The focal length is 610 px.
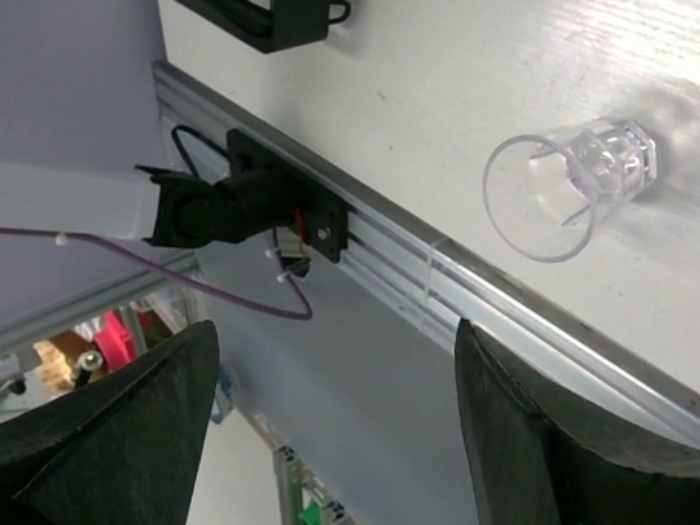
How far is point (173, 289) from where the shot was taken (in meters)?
1.104

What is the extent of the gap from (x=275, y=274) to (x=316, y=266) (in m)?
0.099

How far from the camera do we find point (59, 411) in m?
0.091

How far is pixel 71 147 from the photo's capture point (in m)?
0.762

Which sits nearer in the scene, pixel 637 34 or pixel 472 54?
pixel 637 34

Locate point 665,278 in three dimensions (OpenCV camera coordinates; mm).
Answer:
(172, 9, 329)

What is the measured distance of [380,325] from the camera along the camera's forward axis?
580 mm

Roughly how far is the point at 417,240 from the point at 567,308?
5.40 inches

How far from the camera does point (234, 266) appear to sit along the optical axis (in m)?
0.822

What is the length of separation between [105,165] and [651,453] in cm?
83.0

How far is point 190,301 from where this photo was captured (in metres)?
1.054

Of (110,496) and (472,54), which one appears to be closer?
(110,496)

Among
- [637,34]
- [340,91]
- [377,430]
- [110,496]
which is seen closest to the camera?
[110,496]

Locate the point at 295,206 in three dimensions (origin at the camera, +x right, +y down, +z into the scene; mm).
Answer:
(-54, -56, 603)

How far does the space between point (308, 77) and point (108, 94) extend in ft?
1.177

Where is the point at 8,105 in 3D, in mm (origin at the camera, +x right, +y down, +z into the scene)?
(-391, -180, 691)

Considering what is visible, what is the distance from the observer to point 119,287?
0.888 meters

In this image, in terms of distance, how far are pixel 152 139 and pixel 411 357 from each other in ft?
1.626

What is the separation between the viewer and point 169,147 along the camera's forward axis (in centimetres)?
83.9

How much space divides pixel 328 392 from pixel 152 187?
1.165 ft

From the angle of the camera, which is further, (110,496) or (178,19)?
(178,19)

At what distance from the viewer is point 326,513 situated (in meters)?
0.856

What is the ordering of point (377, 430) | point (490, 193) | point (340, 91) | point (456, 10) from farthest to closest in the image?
point (377, 430), point (340, 91), point (490, 193), point (456, 10)
